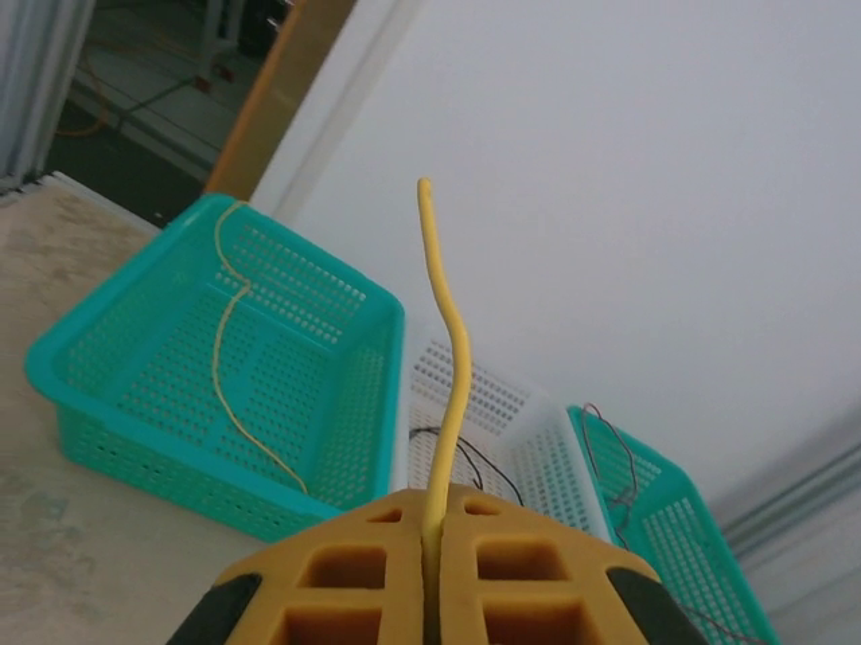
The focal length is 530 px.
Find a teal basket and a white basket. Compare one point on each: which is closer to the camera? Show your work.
Teal basket: at (312, 341), depth ≈ 66.1 cm
White basket: at (521, 430), depth ≈ 73.2 cm
Comparison: 66.1 < 73.2
Closer to the camera: teal basket
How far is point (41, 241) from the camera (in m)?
0.533
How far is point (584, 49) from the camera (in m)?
0.606
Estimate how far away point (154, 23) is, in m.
3.043
